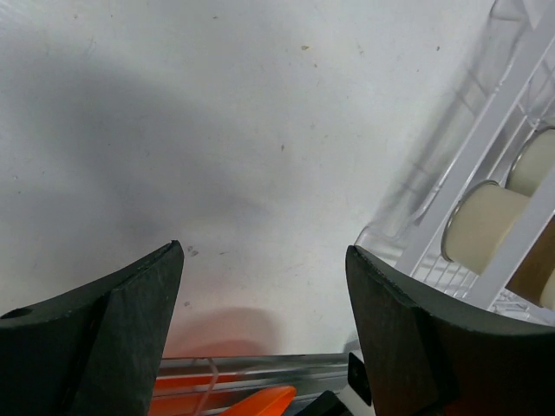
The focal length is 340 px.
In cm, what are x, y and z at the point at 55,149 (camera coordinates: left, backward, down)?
(9.5, -14.5, -2.6)

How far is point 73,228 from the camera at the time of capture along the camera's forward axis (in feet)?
0.535

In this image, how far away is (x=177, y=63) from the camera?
0.512 ft

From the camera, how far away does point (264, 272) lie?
9.77 inches

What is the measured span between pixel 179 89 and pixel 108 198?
6.3 centimetres

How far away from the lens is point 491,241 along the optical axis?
247mm

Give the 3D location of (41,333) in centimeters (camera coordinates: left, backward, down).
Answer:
(4.4, -6.2, 2.3)

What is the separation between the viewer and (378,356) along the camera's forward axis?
10.2cm

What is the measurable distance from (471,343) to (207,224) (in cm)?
16.7

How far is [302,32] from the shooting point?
182mm

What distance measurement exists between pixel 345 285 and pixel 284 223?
115 millimetres

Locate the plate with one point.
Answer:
(260, 403)

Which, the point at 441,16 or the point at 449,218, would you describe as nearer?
the point at 441,16

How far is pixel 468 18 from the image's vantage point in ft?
0.811

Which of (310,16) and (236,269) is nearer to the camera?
(310,16)

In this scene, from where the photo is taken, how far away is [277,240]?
0.791 feet

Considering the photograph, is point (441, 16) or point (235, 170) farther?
point (441, 16)

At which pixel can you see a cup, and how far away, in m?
(482,221), 0.254 m

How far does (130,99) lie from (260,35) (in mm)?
72
